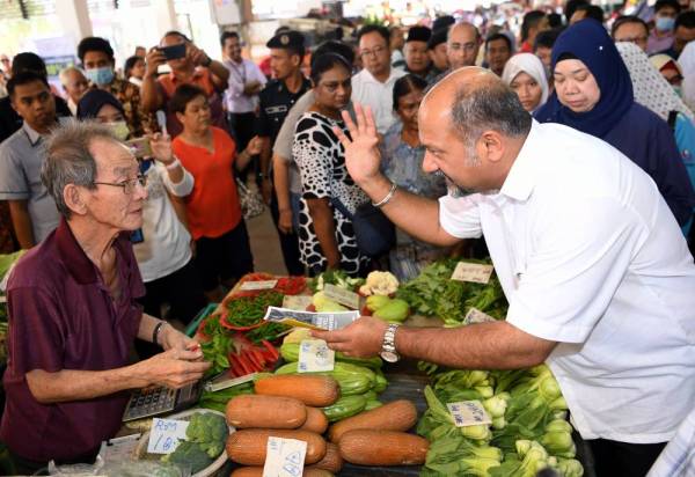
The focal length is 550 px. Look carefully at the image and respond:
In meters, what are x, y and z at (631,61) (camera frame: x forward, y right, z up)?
(3.55, 1.84, 1.14)

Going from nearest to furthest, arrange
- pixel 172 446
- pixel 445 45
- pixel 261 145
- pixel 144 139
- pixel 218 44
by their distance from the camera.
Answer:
pixel 172 446 < pixel 144 139 < pixel 261 145 < pixel 445 45 < pixel 218 44

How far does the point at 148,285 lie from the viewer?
3598 mm

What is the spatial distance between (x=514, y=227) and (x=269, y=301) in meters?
1.42

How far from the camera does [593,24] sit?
2896mm

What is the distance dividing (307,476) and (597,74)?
7.85 ft

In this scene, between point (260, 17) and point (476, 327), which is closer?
point (476, 327)

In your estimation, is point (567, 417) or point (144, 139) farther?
point (144, 139)

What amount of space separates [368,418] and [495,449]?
0.42 metres

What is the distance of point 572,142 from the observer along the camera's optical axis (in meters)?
1.64

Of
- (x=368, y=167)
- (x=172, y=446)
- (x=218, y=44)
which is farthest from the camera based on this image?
(x=218, y=44)

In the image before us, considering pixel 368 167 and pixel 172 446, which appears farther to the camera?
pixel 368 167

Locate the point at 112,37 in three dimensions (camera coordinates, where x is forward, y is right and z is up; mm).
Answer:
(10664, -4549, 3897)

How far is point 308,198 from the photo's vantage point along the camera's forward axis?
3.37 m

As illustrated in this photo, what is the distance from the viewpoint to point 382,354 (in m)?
1.97

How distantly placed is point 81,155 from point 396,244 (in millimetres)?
1988

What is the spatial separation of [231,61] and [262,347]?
21.9 ft

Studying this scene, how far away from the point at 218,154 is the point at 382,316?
2.13m

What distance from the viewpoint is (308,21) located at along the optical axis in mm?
12781

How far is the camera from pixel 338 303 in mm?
2670

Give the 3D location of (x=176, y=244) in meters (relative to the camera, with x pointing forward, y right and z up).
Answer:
(3.60, -1.12, -0.04)

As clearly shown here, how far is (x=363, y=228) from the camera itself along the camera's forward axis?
335 cm

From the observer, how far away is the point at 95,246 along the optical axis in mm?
2127
